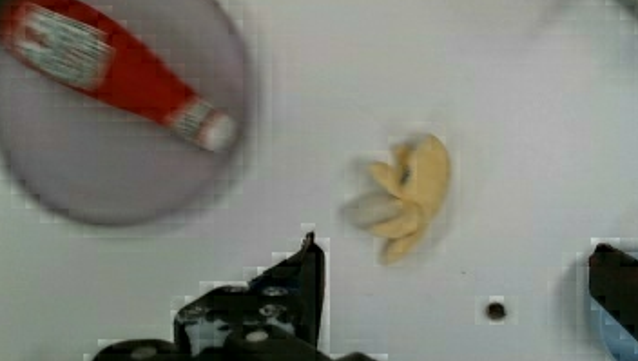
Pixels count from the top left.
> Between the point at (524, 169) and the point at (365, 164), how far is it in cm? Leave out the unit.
14.6
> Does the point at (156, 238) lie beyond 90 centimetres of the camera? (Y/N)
N.
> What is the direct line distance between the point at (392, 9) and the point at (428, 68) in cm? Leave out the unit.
6.2
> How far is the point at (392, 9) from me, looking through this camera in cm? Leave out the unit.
49.9
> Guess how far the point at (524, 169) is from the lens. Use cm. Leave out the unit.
50.1
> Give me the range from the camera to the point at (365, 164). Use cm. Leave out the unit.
49.6
